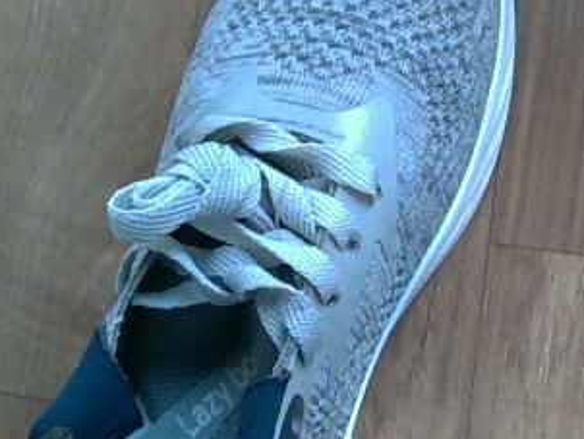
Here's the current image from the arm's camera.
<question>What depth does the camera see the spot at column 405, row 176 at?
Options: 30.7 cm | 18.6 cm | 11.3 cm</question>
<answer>18.6 cm</answer>
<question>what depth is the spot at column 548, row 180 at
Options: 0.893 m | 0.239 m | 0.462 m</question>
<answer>0.239 m</answer>
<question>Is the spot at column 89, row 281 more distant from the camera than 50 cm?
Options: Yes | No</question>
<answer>No</answer>
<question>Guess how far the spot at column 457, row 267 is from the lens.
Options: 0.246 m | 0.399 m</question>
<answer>0.246 m</answer>
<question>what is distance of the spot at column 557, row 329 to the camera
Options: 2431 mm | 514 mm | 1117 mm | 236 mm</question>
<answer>236 mm</answer>
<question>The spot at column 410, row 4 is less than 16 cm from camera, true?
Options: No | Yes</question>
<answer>No</answer>
